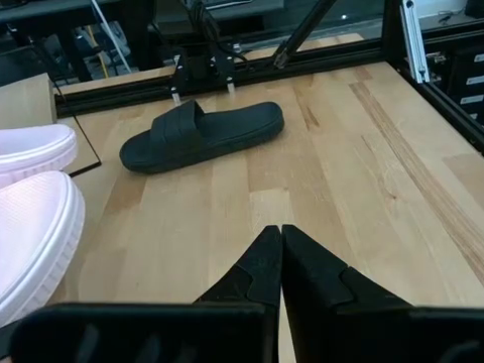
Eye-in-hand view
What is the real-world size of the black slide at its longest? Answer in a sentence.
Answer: The object referred to as the black slide is roughly 23.6 cm long.
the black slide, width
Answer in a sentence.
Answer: The black slide measures 8.9 cm across.
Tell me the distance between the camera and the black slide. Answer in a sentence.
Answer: The camera is separated from the black slide by 45.2 cm.
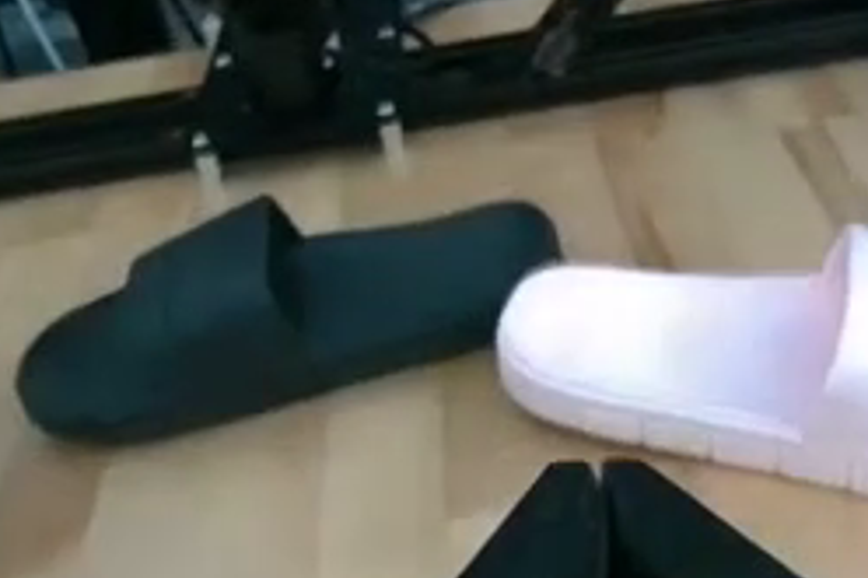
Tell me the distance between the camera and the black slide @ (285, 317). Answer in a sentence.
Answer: The camera is separated from the black slide @ (285, 317) by 45.5 cm.
